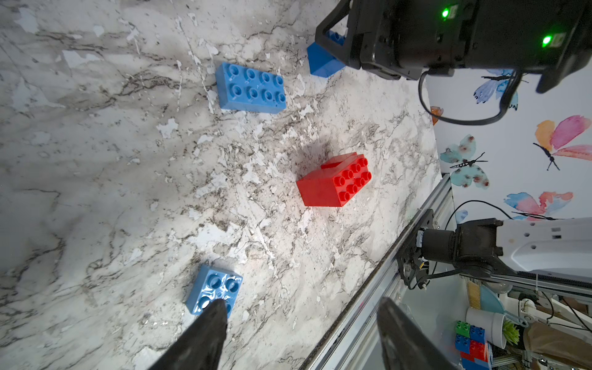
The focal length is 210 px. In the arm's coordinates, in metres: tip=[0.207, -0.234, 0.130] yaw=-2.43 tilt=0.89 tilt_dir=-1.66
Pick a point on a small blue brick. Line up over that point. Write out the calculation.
Small blue brick: at (219, 283)
Going straight down, the gripper lands at: (213, 262)
Gap right in the image ≈ 0.000 m
Gap up in the image ≈ -0.013 m
Image right, in the arm's axes = (cos(yaw), sin(yaw)) = (cos(-2.43), sin(-2.43)) = (-0.757, -0.653)
Image up, in the arm's axes = (-sin(yaw), cos(yaw)) = (0.653, -0.757)
Move = gap right * image right + gap up * image up = 0.000 * (-0.757, -0.653) + (-0.013) * (0.653, -0.757) = (-0.008, 0.010) m
New position = tip + move = (0.207, -0.234) + (-0.008, 0.010) = (0.199, -0.224) m
Distance to move = sqrt((-0.008)^2 + 0.010^2) = 0.013 m
Already lined up (within 0.02 m)? 0.013 < 0.02, so yes
